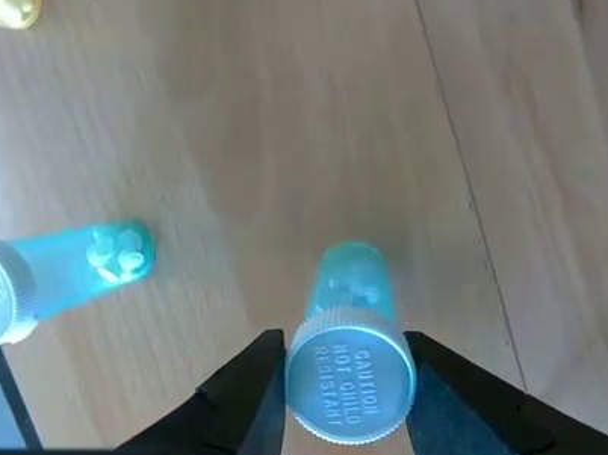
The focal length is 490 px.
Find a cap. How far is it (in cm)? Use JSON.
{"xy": [350, 380], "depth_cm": 8.9}
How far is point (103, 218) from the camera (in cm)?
17.4
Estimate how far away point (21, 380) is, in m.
0.206
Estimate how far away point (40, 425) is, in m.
0.209
